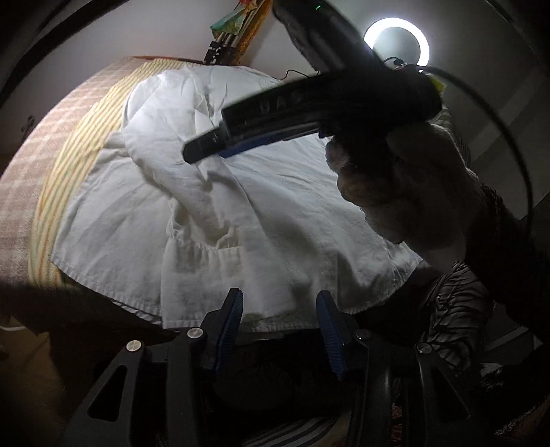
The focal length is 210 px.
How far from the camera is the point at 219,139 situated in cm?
10.9

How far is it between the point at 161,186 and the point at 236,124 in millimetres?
108

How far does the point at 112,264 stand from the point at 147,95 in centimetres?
27.2

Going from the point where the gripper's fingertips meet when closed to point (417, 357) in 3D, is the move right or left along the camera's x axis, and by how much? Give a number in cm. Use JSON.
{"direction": "right", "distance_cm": 5.3}

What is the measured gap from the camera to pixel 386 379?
47 mm

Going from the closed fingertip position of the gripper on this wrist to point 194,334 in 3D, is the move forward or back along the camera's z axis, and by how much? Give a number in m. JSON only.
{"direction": "back", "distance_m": 0.058}

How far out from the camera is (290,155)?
10.86 inches

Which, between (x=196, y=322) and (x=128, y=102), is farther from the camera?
(x=128, y=102)

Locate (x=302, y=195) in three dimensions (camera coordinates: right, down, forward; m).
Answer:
(0.028, -0.044, 0.227)

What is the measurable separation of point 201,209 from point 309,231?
0.100 m

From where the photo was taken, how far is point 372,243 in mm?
245

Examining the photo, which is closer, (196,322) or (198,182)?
(196,322)

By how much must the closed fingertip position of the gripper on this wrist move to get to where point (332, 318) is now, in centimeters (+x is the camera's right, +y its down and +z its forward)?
(2.6, 0.3, -4.2)

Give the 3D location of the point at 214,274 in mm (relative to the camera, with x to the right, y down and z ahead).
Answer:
(-43, 27, 139)

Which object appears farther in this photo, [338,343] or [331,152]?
[331,152]

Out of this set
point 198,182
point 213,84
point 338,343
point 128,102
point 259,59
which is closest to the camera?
point 338,343

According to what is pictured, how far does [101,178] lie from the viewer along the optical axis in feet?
0.424

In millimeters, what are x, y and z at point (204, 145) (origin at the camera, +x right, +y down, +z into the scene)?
(-45, -56, 116)

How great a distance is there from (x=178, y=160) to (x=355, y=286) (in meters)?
0.212

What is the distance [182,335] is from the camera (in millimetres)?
71

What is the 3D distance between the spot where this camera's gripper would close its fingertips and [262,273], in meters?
0.021

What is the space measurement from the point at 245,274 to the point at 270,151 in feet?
0.585

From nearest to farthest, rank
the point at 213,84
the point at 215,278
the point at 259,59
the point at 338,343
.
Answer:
the point at 338,343 < the point at 215,278 < the point at 213,84 < the point at 259,59

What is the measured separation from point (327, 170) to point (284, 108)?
0.248 metres

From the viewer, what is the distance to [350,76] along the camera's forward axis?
2.61 inches

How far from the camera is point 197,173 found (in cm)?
17.0

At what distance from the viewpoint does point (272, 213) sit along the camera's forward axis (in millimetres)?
194
